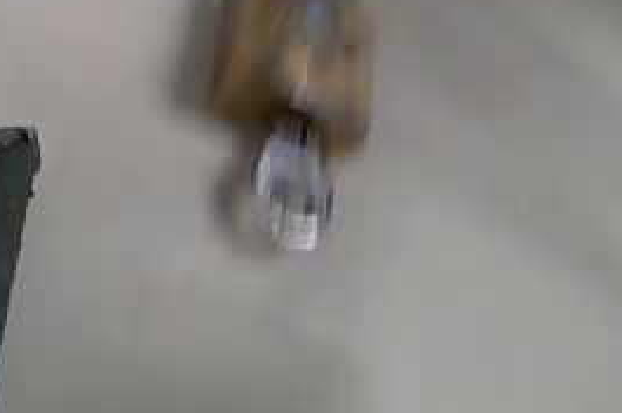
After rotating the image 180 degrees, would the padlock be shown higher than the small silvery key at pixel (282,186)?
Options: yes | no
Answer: no
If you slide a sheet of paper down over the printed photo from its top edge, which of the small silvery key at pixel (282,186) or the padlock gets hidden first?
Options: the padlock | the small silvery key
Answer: the padlock
